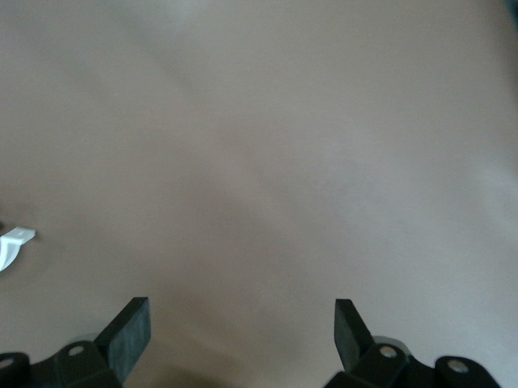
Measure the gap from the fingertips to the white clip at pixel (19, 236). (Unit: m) It measures 0.356 m.
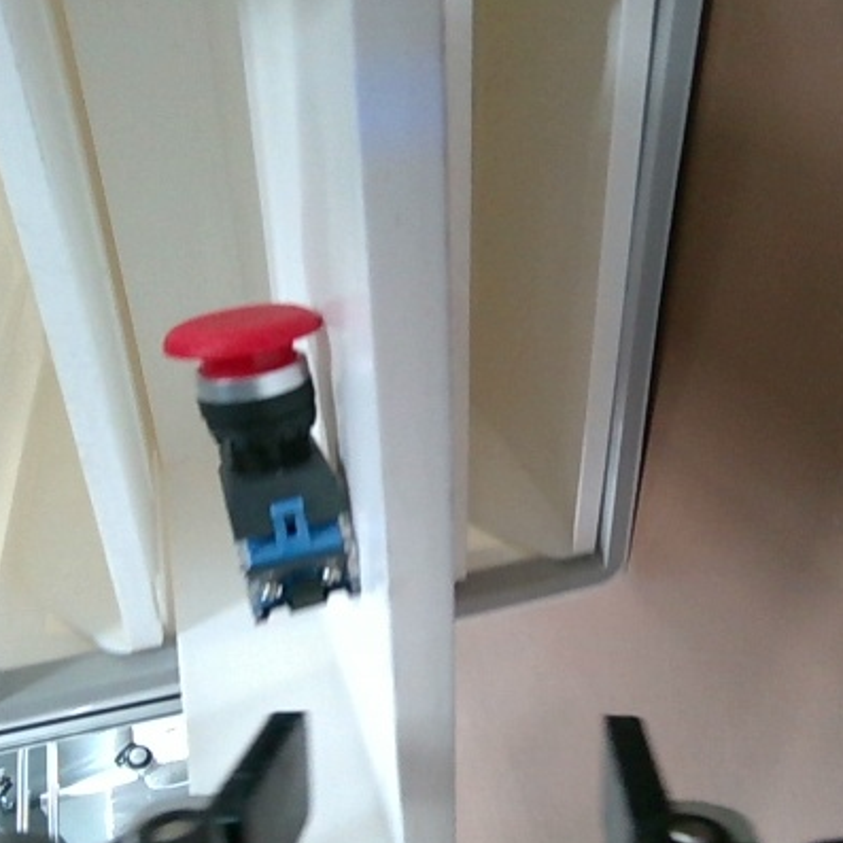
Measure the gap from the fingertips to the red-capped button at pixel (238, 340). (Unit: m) It measures 0.109 m.
